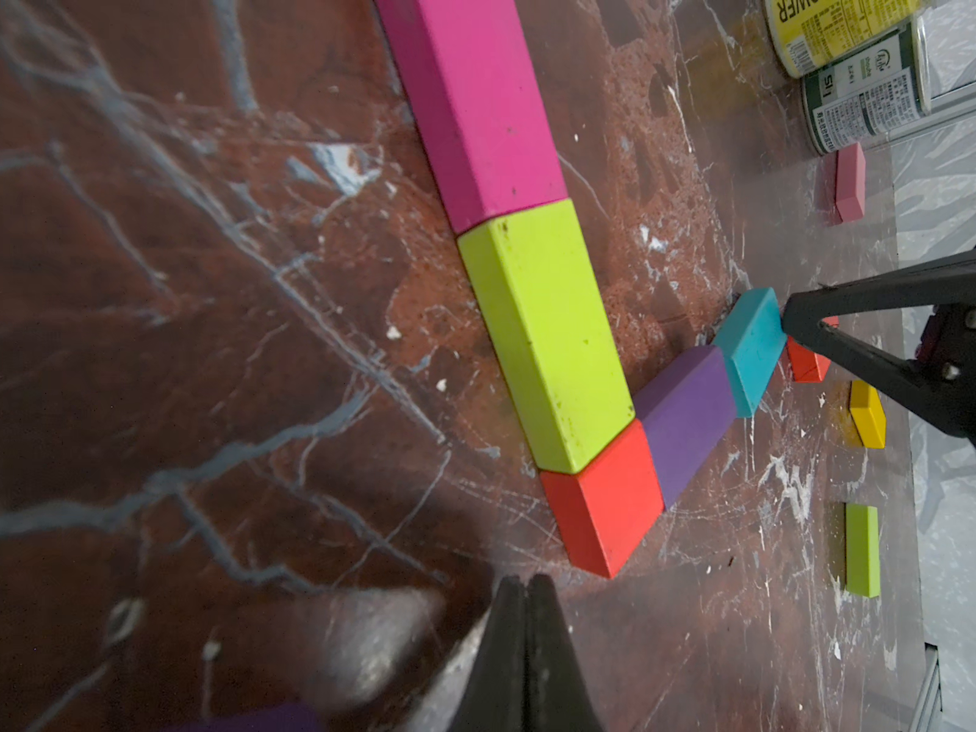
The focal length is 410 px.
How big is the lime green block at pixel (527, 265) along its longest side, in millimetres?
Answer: roughly 59 mm
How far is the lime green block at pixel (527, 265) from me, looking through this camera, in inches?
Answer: roughly 3.7 in
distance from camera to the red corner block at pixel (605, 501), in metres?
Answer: roughly 0.107 m
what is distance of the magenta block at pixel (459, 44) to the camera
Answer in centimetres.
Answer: roughly 8.5 cm
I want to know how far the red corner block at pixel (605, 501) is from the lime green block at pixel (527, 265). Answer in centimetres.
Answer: roughly 6.0 cm
